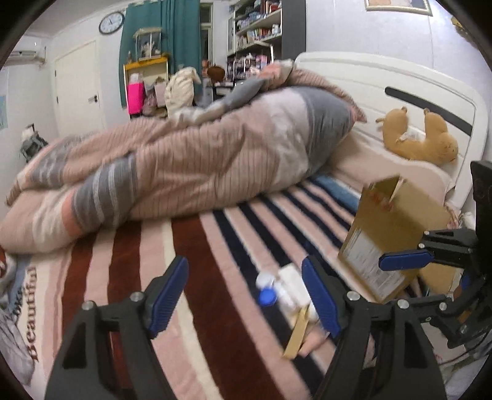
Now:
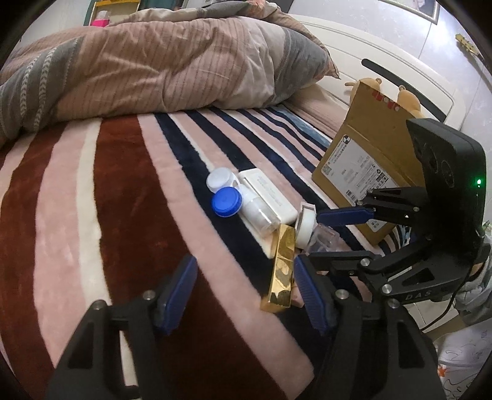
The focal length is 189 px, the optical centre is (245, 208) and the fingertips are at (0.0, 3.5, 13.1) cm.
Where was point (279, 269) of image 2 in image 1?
[294, 335]
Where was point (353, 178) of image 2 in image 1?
[364, 262]
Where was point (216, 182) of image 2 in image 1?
[261, 282]
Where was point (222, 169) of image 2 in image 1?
[266, 271]
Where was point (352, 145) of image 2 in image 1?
[362, 236]
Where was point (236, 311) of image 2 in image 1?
[268, 356]
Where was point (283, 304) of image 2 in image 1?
[293, 354]
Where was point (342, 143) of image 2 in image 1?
[355, 233]
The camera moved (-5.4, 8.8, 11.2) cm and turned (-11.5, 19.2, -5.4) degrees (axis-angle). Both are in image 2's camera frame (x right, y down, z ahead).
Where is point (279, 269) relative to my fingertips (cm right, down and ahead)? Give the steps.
Match in image 1: (294, 335)
Lens distortion: too large to triangulate
Estimated depth ≈ 14.7 cm
Right of the camera ≈ 2.8 cm
Down from the camera ≈ 5.0 cm
Offset = (right, down, depth) - fingertips = (2.8, 5.0, 14.7) - (0.0, 3.5, 13.1) = (2.8, 1.5, 1.6) cm
Between the fingers? no
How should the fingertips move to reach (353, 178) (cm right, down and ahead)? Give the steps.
Match in image 1: (364, 262)
Lens distortion: too large to triangulate
Estimated depth ≈ 23.4 cm
Right of the camera ≈ 15.3 cm
Down from the camera ≈ -4.1 cm
Offset = (right, down, depth) - fingertips = (15.3, -4.1, 23.4) - (0.0, 3.5, 13.1) = (15.3, -7.6, 10.3) cm
Between the fingers? no
